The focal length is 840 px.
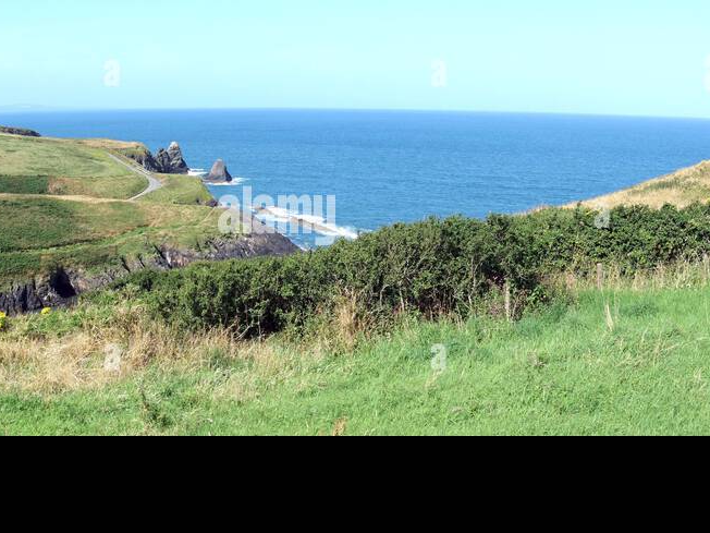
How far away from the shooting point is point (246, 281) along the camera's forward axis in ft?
36.9

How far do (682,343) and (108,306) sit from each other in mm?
10131

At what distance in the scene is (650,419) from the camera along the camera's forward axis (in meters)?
6.21

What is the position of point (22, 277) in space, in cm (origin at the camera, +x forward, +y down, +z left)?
(6318, 84, 2572)

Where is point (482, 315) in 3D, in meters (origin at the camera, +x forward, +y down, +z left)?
(9.99, 0.57, -1.47)

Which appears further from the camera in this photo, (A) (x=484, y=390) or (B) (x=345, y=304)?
(B) (x=345, y=304)

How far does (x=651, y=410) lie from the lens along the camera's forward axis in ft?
21.1

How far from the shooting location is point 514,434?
595 centimetres

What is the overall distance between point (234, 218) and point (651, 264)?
217 feet

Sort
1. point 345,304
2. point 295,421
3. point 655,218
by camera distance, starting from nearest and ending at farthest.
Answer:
point 295,421 → point 345,304 → point 655,218

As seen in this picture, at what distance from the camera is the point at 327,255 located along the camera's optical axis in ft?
40.1

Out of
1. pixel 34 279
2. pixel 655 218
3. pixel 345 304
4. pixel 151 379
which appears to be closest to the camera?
pixel 151 379

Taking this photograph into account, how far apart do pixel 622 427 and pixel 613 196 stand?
34263 millimetres

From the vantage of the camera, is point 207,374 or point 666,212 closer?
point 207,374

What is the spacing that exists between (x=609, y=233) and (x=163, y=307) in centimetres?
728

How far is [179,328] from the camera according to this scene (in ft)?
34.7

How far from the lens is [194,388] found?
7607mm

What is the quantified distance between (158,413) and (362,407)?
165 centimetres

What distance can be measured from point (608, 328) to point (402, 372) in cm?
231

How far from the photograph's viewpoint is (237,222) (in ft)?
249

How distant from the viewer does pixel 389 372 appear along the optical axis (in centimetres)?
803

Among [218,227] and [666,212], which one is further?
[218,227]
